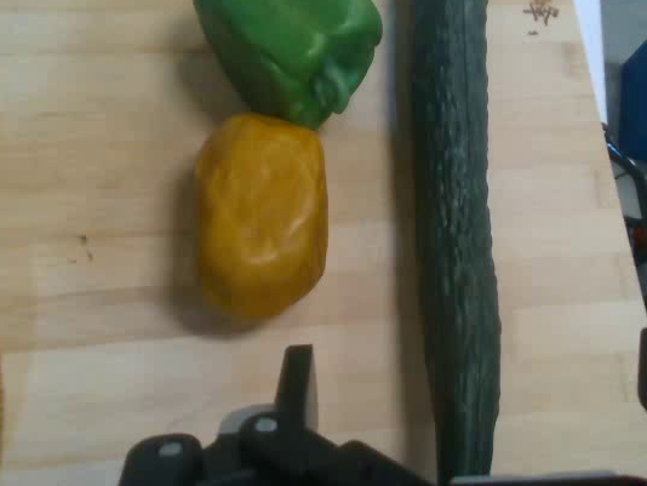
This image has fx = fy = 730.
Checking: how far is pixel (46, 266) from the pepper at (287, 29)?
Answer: 14.6 centimetres
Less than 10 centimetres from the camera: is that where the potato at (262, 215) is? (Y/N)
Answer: N
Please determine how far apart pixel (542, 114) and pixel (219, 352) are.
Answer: 20.3 centimetres
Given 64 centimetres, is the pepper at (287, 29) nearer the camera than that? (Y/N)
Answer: Y
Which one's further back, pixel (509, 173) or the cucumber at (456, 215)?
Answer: pixel (509, 173)
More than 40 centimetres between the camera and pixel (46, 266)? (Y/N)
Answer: N
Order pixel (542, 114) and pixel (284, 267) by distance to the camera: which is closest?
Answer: pixel (284, 267)
